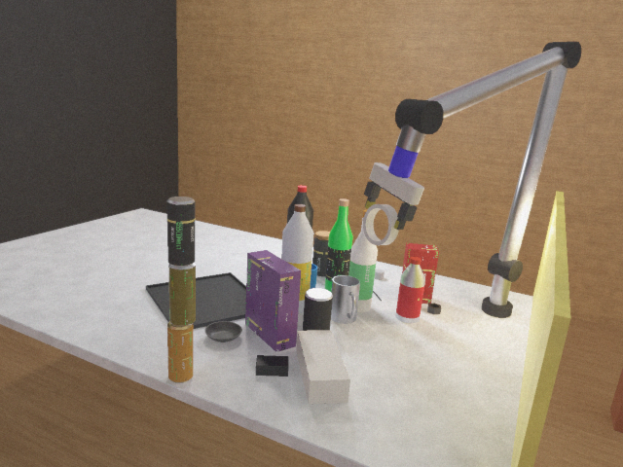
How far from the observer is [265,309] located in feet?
3.934

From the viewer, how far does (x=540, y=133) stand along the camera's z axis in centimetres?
133.0

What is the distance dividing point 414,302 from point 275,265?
0.437m

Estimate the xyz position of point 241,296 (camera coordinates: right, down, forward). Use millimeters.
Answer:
(-213, 192, 1466)

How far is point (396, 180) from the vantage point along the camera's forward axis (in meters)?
1.039

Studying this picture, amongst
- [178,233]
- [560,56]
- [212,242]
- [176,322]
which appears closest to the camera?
[178,233]

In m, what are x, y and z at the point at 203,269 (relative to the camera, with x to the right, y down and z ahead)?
(-0.373, 0.123, 1.663)

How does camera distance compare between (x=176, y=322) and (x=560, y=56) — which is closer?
(x=176, y=322)

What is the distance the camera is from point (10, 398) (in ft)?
7.129

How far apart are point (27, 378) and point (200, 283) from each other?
1.391 meters

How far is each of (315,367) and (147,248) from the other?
3.406 ft

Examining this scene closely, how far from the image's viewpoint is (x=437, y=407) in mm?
1016

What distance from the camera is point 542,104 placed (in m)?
1.321

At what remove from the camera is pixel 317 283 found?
5.278 feet

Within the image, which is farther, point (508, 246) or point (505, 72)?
point (508, 246)

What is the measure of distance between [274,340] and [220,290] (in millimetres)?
384

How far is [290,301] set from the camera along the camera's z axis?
1.157 metres

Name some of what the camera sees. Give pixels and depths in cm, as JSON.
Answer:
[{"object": "mug", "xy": [345, 299], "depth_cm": 132.5}, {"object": "can", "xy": [317, 309], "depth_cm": 123.9}]
